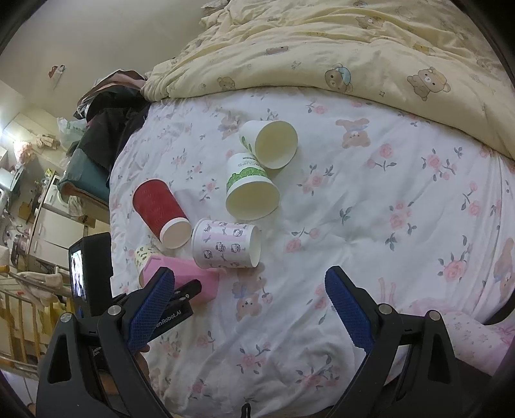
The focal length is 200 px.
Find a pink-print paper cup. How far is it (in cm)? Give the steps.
Location: (219, 244)
Edges: (226, 222), (226, 267)
Size in pixels = 267 − 222 = 45 px
Physical size ≈ 5.5 cm
Depth = focal length × physical size / size in pixels = 200 × 5.5 / 45 = 24.4 cm
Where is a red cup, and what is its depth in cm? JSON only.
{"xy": [154, 202], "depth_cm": 32.3}
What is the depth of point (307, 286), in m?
0.21
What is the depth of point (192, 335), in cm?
25.4
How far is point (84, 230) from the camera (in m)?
2.04
